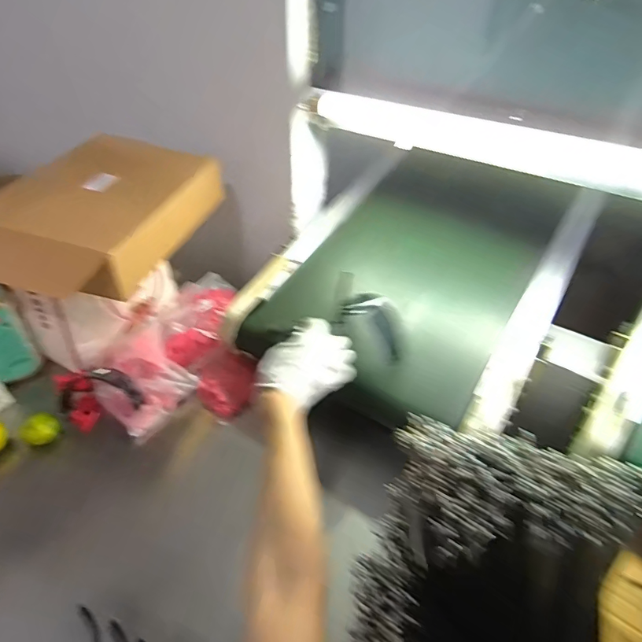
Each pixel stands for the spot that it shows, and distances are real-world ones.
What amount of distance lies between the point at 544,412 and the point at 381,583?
2.510ft

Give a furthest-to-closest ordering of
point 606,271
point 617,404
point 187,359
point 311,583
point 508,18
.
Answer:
point 508,18 → point 606,271 → point 187,359 → point 617,404 → point 311,583

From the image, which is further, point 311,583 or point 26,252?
point 26,252

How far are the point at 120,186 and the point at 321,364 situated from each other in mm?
509

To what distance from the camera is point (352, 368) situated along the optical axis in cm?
61.3

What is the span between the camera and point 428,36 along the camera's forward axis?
197.8cm

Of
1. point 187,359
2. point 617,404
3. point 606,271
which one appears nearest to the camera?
point 617,404

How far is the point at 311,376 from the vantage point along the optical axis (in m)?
0.565

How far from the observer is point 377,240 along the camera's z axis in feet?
2.789

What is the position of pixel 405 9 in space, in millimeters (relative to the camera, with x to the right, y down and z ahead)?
(365, -1342, 1931)

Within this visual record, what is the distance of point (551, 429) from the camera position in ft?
3.024

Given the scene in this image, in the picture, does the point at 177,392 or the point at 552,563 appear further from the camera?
the point at 177,392

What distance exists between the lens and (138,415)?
74.0cm

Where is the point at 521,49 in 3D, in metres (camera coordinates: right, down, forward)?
(0.946, -1.284, 2.115)

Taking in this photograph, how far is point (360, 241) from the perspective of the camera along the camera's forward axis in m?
0.863

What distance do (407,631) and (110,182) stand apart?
794 mm

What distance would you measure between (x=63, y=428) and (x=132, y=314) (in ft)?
0.742

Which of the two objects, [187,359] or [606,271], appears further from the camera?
[606,271]

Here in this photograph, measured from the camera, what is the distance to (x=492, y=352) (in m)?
0.698

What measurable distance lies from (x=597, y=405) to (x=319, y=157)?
0.698m

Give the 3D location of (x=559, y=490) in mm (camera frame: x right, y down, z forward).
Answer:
(182, 129, 340)

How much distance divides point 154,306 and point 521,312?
26.46 inches

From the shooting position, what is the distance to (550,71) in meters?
2.047
